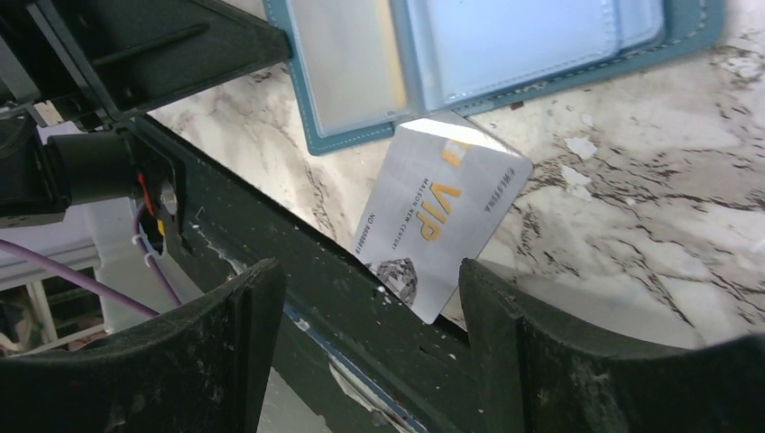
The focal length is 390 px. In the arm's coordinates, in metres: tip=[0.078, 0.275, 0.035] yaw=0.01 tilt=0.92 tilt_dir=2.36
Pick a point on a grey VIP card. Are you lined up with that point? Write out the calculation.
Grey VIP card: at (453, 178)
Where the gripper would land if it went straight down: (415, 250)
Gap right in the picture ≈ 0.018 m
Gap up in the picture ≈ 0.034 m
Picture right, in the arm's axes = (cos(yaw), sin(yaw)) = (cos(0.01), sin(0.01)) = (1.000, 0.010)
Picture up, in the arm's axes = (-sin(yaw), cos(yaw)) = (-0.010, 1.000)
Move = gap right × picture right + gap up × picture up = 0.018 × (1.000, 0.010) + 0.034 × (-0.010, 1.000) = (0.018, 0.034) m
Target = tip + move = (0.078, 0.275) + (0.018, 0.034) = (0.096, 0.309) m
Distance to move = √(0.018² + 0.034²) = 0.038 m
Lined up (within 0.02 m)? 0.038 ≥ 0.02, so no
